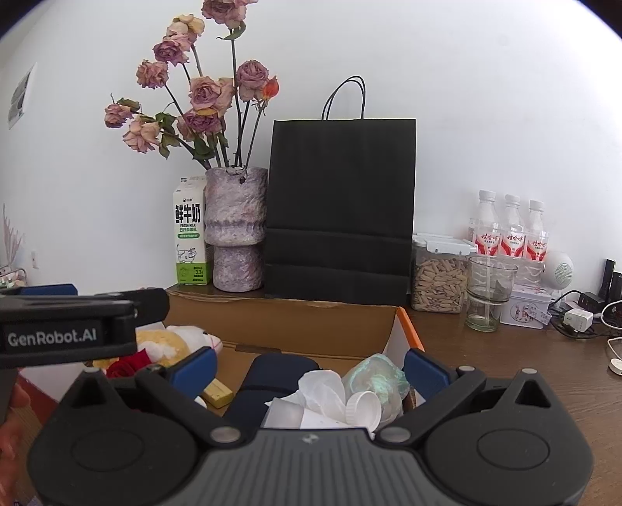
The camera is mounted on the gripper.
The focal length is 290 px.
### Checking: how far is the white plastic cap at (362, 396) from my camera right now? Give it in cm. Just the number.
19.0

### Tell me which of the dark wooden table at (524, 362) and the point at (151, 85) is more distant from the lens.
point at (151, 85)

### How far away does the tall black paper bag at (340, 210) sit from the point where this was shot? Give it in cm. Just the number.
46.9

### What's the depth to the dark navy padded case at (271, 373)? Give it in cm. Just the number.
25.2

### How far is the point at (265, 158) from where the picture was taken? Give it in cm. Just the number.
57.8

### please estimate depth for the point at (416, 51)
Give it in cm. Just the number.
43.6

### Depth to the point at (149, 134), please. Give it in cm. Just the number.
40.8

